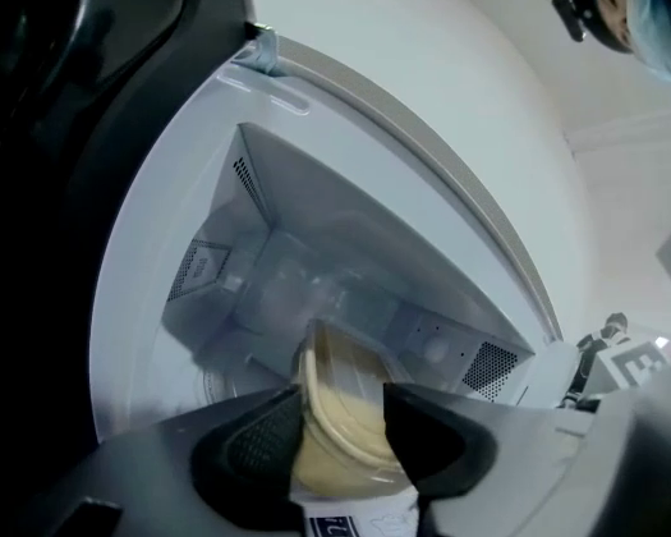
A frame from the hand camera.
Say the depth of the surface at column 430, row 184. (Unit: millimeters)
Looks like 79 millimeters.
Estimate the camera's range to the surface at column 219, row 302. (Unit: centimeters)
Somewhere near 24.9 centimeters.
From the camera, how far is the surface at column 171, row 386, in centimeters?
Approximately 10.7 centimeters.
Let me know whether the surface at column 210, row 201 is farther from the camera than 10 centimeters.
No
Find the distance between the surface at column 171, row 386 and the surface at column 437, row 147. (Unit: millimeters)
Approximately 724 millimeters.
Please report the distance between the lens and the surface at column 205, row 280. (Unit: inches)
The camera is 7.7 inches from the surface at column 205, row 280.
